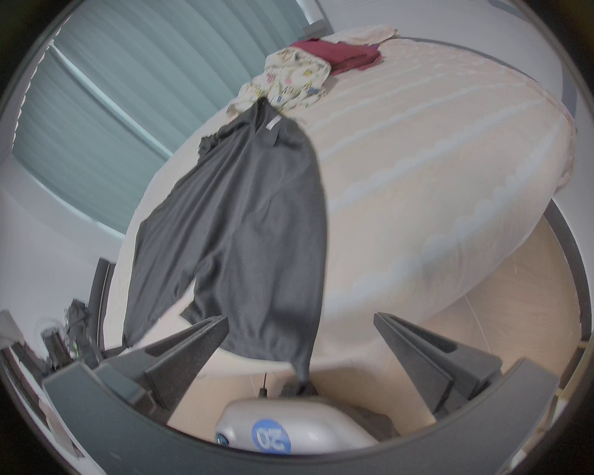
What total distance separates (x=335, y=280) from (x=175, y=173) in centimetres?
77.7

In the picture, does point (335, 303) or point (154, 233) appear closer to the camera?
point (335, 303)

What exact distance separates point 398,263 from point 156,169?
2.105 m

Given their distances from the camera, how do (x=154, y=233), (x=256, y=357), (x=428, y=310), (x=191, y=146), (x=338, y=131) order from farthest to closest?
1. (x=191, y=146)
2. (x=154, y=233)
3. (x=338, y=131)
4. (x=256, y=357)
5. (x=428, y=310)

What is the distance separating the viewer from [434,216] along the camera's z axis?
101mm

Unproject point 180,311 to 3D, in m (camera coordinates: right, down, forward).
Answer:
(-0.159, 0.101, 0.179)

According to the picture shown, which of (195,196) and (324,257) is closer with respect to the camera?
(324,257)

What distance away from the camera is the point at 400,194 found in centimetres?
11.9

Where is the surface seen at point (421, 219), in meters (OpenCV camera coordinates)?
(0.097, -0.014, 0.105)

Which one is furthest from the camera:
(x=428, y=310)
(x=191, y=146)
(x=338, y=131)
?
(x=191, y=146)

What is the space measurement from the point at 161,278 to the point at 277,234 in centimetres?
25.8

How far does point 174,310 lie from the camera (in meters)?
0.185

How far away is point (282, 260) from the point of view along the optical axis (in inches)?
5.38

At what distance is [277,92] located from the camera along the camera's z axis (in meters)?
0.279

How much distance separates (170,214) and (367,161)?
1.420 ft

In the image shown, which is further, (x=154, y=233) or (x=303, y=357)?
(x=154, y=233)

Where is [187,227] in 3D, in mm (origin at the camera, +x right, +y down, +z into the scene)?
(-196, -19, 255)

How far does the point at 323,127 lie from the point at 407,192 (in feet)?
0.544

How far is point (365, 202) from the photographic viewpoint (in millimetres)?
132

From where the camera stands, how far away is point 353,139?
0.172 metres

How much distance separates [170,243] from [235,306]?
0.241 meters

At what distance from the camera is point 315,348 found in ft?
0.406

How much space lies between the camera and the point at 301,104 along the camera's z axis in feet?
0.886
